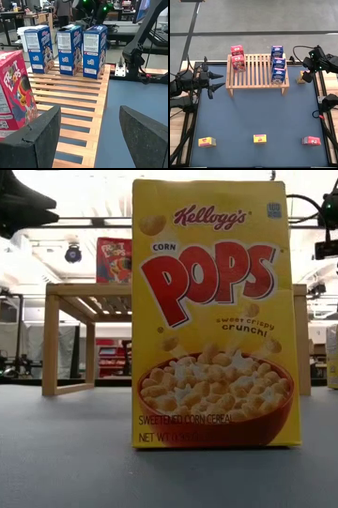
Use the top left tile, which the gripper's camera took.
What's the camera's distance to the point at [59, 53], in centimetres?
39.1
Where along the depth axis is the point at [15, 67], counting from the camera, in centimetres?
20.1
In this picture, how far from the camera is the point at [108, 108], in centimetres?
56.5
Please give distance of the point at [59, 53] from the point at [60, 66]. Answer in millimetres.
40
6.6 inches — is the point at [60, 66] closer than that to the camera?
no
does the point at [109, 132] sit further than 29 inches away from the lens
no
